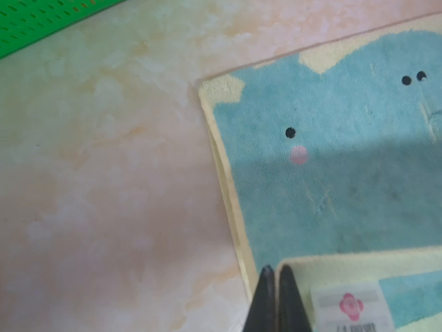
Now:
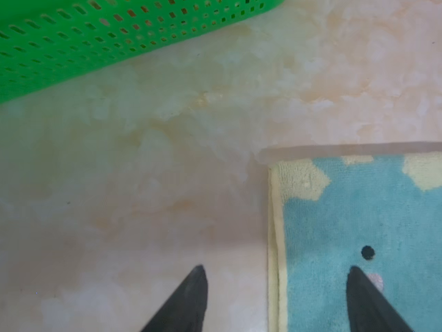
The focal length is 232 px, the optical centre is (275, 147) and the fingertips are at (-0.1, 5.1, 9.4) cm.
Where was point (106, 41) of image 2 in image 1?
[40, 2]
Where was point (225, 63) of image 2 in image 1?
[159, 16]
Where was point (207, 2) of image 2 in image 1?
out of view
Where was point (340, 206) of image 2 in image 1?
[259, 103]
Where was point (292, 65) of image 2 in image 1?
[215, 10]
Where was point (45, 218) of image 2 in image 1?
[20, 160]
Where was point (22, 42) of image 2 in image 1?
out of view
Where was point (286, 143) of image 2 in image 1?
[217, 70]
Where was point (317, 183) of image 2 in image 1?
[235, 87]
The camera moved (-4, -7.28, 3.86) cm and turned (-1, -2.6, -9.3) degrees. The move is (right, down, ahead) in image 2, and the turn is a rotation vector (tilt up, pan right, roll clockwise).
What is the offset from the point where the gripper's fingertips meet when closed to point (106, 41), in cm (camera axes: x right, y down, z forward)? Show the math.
Match in image 1: (40, 2)
Lens distortion: small
With the camera's turn undone = (40, 2) rotated by (1, 2.6, 9.3) degrees = (83, -32)
Disparity in y = -32 - 41 = -73 px
Pixels from centre = -32 - 147 = -179 px
Depth = (focal length × move down - pixels from centre × move ahead) / disparity = (232 × (-7.28) - (-179) × 3.86) / (-73) = (-1688.96 - (-690.94)) / (-73) = -998.02 / (-73) = 13.7 cm
Right of the camera ≈ -10.0 cm
Down from the camera ≈ -5.9 cm
Offset = (right, down, depth) - fingertips = (-10.0, -5.9, 13.7) - (-0.1, 5.1, 9.4) = (-9.9, -11.0, 4.3) cm
Between the fingers? no
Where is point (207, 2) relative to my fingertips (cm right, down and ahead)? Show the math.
Match in image 1: out of view, so can't triangulate
Depth by eye ≈ 14.0 cm
Right of the camera ≈ -4.1 cm
Down from the camera ≈ -8.2 cm
Offset = (right, down, depth) - fingertips = (-4.1, -8.2, 14.0) - (-0.1, 5.1, 9.4) = (-4.0, -13.3, 4.6) cm
Between the fingers? no
